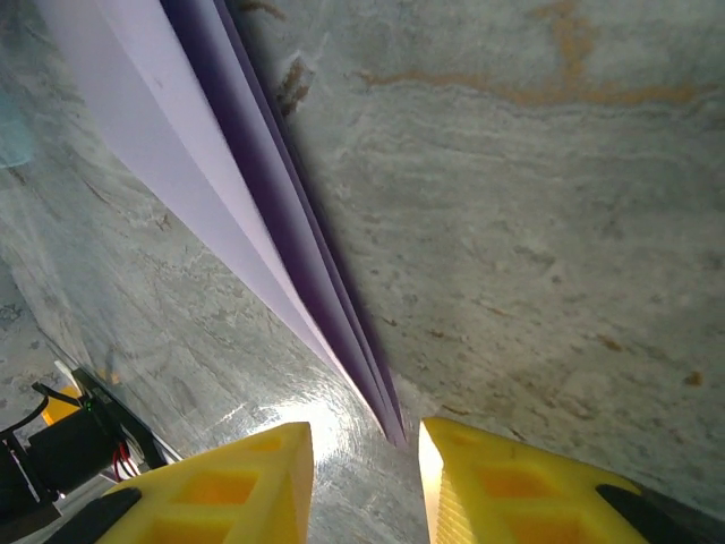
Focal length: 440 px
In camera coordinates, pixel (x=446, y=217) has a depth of 0.07 m.
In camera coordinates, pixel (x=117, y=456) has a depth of 0.41 m.
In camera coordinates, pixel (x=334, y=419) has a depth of 0.12 m.
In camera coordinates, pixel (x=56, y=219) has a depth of 0.26 m.
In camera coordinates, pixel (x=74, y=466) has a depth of 0.38 m.
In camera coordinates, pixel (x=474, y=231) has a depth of 0.07 m.
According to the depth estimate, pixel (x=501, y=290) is 0.07 m from the camera.
